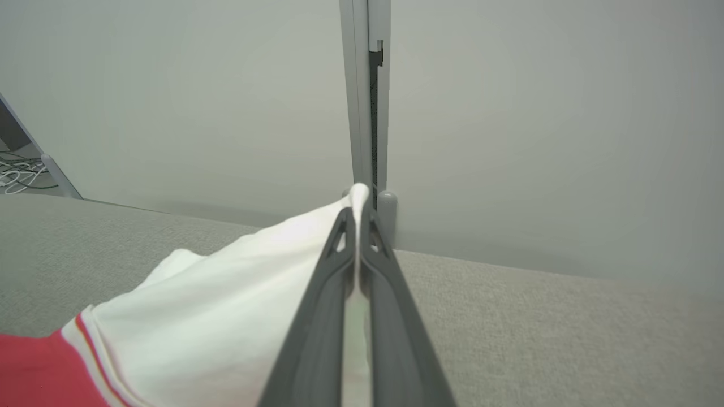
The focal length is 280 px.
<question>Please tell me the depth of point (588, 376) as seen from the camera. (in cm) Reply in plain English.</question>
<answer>The camera is separated from point (588, 376) by 17.6 cm.</answer>
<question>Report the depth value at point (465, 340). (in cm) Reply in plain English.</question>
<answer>Point (465, 340) lies at roughly 20.2 cm from the camera.</answer>
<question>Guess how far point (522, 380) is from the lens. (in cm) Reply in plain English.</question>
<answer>Point (522, 380) sits 17.5 cm from the camera.</answer>
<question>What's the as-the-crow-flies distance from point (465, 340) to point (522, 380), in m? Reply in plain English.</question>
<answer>From point (465, 340) to point (522, 380) it is 0.042 m.</answer>
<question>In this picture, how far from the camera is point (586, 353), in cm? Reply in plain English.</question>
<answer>The camera sees point (586, 353) at a depth of 18.9 cm.</answer>
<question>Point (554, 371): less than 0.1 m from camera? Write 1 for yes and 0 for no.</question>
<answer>0</answer>
